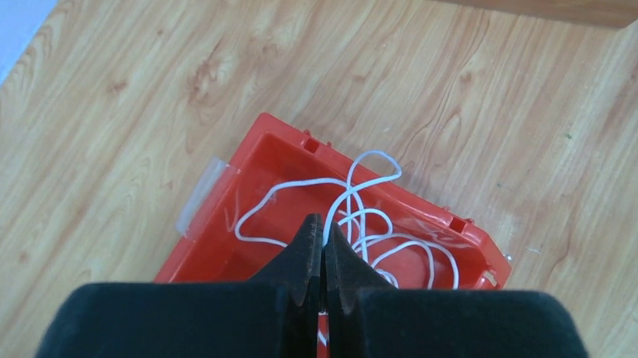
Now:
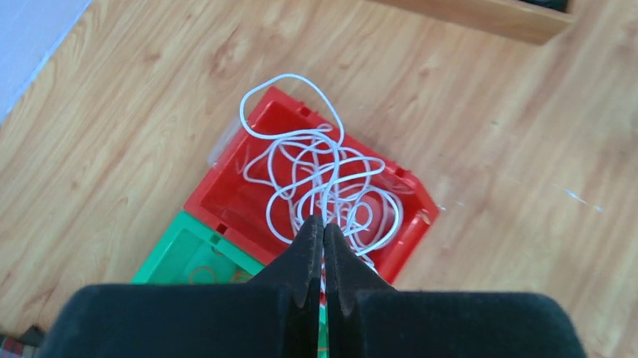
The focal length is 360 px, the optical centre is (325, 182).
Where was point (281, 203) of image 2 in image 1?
hidden
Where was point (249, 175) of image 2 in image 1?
[243, 232]
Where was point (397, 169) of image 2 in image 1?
[454, 220]
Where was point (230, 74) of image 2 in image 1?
[214, 99]
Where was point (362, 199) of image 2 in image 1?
[401, 254]
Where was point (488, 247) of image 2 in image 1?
[578, 308]
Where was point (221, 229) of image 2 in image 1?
hidden
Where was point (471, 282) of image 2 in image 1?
out of view
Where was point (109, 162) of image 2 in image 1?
[66, 223]
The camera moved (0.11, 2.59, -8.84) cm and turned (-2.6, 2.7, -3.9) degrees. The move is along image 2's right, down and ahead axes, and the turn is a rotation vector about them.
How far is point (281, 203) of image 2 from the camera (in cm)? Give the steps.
Same point in image 1: hidden, so can't triangulate
Estimated depth ≈ 34.8 cm
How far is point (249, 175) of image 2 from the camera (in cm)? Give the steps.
Same point in image 1: (243, 232)
Lens distortion: small
With the camera's turn undone = (243, 232) rotated by (2.6, -2.7, 3.9) degrees = (223, 210)
Shift in y = 210 - 175 = 35 px
Pixels from centre = 210 - 182 = 28 px
Depth = (focal length × move down - pixels from centre × move ahead) / shift = (360 × 2.59 - 28 × (-8.84)) / 35 = (932.4 - (-247.52)) / 35 = 1179.92 / 35 = 33.7 cm
